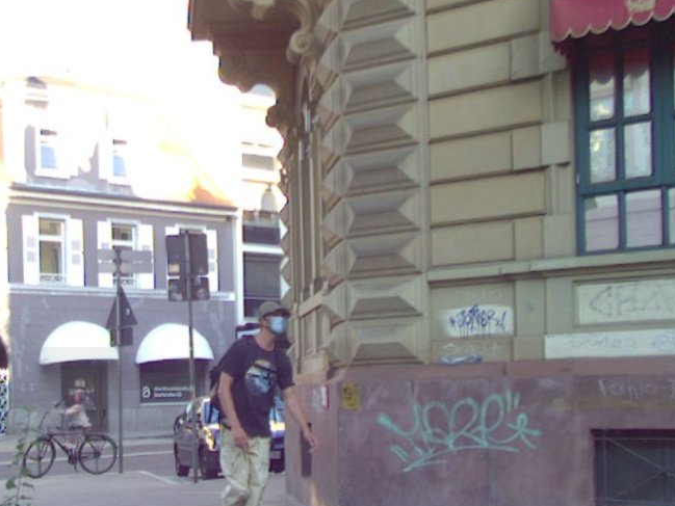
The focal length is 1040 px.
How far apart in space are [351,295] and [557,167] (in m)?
1.76

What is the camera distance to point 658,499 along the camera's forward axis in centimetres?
738

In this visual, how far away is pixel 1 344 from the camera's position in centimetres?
3362

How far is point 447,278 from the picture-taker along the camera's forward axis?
8145mm

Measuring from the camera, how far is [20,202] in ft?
114

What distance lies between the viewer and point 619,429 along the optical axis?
296 inches

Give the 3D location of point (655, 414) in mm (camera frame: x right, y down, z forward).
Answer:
(2052, 1058, 7249)

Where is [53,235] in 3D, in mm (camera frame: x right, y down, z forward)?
(-10593, -716, 38017)

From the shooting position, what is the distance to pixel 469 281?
8.11 m

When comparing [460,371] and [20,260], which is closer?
[460,371]

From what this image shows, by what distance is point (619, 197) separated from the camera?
25.6ft

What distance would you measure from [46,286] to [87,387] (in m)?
5.16

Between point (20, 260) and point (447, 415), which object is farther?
point (20, 260)

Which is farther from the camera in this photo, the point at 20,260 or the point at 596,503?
the point at 20,260

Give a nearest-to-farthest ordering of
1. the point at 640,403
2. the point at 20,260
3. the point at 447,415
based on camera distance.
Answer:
the point at 640,403, the point at 447,415, the point at 20,260

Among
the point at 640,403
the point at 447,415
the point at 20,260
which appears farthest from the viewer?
the point at 20,260

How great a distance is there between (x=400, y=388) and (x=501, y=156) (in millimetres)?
1799

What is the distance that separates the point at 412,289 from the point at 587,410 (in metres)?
1.51

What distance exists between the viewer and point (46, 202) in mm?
35245

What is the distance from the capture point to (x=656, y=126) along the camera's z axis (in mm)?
7736

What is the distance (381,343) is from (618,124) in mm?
2214

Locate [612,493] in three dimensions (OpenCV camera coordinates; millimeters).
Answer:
(1864, 1636, 7487)

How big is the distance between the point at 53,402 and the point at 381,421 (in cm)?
2958
